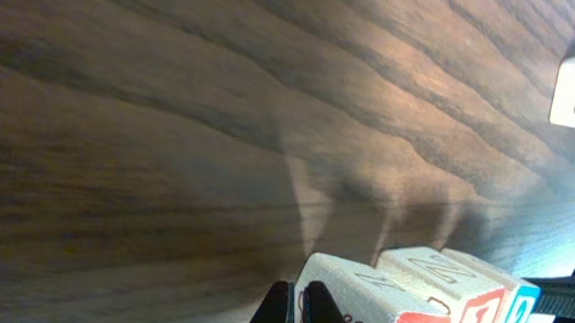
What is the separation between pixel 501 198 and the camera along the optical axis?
0.180 metres

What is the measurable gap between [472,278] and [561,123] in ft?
0.360

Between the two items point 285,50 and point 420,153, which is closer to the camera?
point 285,50

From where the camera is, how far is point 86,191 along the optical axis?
6.7 cm

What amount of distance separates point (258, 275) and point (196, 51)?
2.18 inches

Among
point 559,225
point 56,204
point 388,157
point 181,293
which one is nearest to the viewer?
point 56,204

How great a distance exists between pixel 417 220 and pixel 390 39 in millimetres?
66

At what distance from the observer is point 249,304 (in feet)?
0.325

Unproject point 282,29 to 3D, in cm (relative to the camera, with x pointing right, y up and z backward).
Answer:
(-0.1, 2.7, -8.2)

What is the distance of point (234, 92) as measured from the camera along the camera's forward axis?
0.259ft

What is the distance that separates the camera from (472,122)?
0.143 m

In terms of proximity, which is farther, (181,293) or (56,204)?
(181,293)

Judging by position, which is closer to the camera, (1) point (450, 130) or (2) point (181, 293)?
(2) point (181, 293)

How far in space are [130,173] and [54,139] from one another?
1.4 cm

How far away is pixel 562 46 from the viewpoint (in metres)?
0.174

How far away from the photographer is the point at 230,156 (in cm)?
8.3

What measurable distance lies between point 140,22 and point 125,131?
1.8 cm

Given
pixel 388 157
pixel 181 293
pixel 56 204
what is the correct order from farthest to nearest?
1. pixel 388 157
2. pixel 181 293
3. pixel 56 204

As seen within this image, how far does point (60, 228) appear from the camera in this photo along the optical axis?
2.61 inches

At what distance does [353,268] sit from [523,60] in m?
0.113

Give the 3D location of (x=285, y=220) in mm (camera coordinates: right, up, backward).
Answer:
(-1, -15, -98)

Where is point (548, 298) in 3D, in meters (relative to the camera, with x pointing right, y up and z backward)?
(0.110, -0.058, -0.162)

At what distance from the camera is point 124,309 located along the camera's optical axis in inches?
3.06
